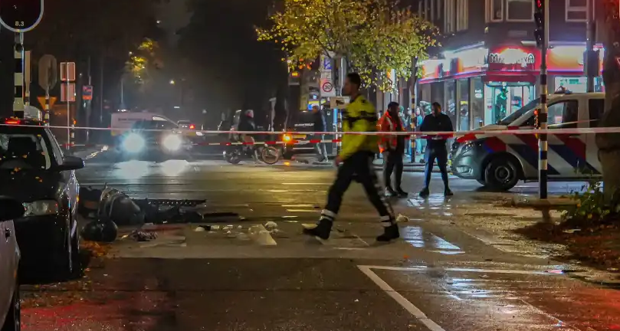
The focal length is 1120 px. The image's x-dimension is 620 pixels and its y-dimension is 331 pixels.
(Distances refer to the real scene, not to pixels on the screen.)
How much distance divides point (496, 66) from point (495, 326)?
103 ft

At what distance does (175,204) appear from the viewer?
1715 centimetres

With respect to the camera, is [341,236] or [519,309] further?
[341,236]

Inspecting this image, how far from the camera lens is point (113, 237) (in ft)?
43.3

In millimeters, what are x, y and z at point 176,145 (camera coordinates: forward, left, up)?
(35611, 4241, 645)

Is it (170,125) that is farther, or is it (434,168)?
(170,125)

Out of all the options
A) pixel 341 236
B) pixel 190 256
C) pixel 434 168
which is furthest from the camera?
pixel 434 168

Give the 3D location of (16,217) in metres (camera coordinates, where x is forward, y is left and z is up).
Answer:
(6.21, 1.63, -0.29)

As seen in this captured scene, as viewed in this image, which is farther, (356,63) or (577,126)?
(356,63)

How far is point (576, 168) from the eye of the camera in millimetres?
21587

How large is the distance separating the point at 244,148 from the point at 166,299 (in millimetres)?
26674

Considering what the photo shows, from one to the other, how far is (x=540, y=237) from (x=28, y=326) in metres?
8.06

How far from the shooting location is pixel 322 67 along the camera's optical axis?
41.2 m

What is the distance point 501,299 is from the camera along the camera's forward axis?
31.3ft

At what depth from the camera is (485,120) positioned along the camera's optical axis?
134ft

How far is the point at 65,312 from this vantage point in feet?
28.3

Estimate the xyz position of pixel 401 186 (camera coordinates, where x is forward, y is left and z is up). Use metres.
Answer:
(23.73, -1.94, -0.44)

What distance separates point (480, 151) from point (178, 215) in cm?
819

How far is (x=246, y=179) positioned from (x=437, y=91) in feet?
75.4

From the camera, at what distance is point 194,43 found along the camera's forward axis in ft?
225

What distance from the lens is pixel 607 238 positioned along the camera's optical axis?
13.7m

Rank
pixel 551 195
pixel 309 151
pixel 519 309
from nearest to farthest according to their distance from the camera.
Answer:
pixel 519 309
pixel 551 195
pixel 309 151

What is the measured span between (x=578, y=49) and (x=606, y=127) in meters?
25.0
